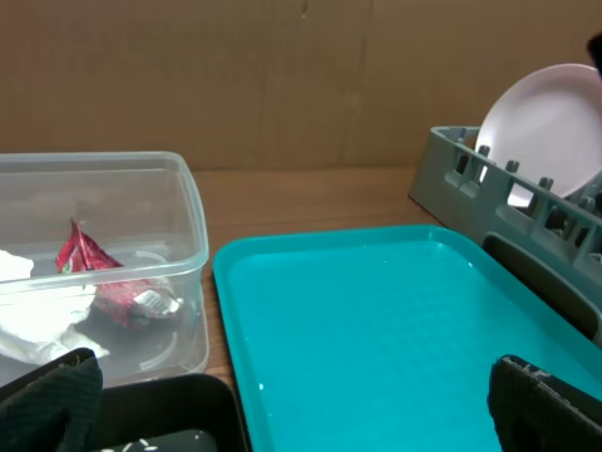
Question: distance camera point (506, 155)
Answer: The camera is 56.8 centimeters from point (506, 155).

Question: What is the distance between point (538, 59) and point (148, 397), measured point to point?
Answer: Straight line: 78.4 centimeters.

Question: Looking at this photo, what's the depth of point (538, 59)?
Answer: The camera is 70.1 centimeters from point (538, 59).

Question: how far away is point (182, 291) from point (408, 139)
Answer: Just about 55.1 centimeters.

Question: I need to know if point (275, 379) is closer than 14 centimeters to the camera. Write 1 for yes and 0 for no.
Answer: 0

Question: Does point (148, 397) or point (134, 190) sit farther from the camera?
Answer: Farther: point (134, 190)

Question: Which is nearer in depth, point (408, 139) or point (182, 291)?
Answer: It's point (182, 291).

